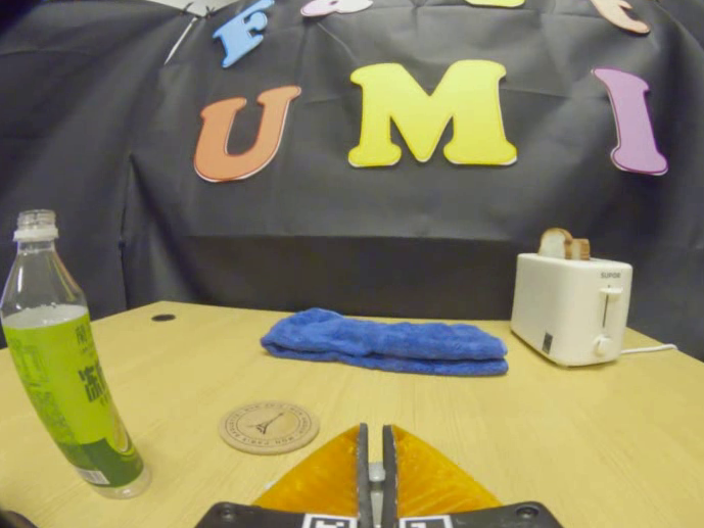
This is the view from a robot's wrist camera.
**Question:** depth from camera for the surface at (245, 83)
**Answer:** ~772 millimeters

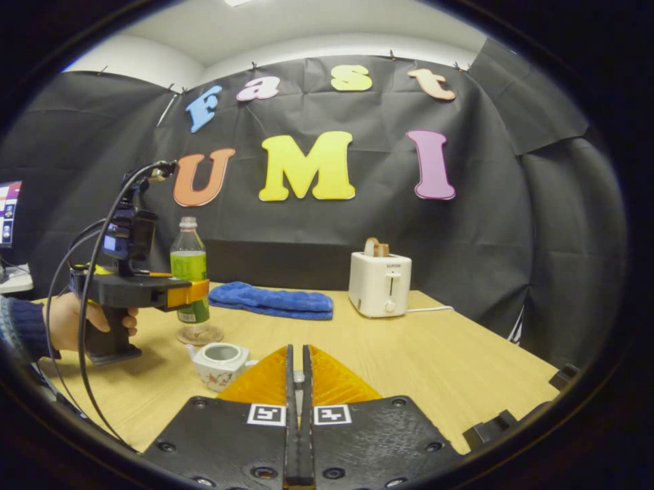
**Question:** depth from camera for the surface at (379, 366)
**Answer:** ~282 millimeters

